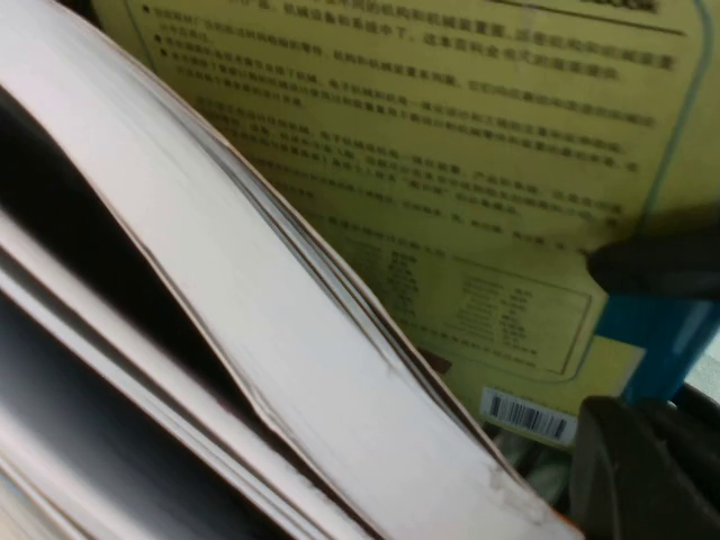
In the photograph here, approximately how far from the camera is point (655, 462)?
9.0 centimetres

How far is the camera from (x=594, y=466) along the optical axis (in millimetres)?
101

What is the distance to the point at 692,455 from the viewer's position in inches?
3.65

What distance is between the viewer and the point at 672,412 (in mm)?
107

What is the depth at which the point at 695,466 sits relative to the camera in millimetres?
90

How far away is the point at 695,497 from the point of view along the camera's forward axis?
0.081m

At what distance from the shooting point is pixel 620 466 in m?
0.089
